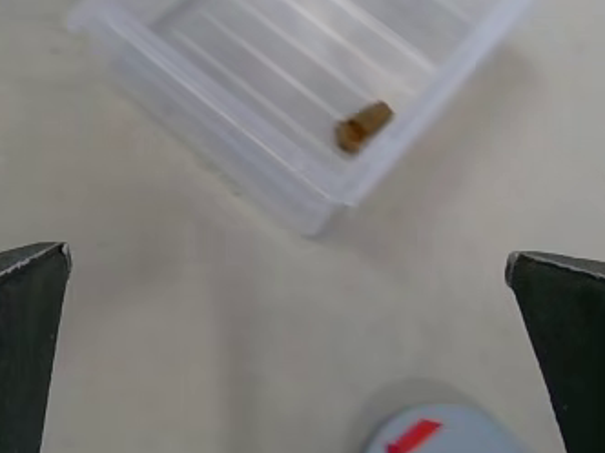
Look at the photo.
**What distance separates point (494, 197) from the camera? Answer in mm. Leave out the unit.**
238

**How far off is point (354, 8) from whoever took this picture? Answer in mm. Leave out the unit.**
257

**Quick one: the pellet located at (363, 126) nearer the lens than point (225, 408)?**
nope

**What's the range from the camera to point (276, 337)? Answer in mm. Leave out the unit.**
207

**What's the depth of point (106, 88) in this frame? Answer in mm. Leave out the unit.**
226

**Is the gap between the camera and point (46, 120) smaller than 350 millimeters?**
yep

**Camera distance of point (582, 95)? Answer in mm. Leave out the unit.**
261

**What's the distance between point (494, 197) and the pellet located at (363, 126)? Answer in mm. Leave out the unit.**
48

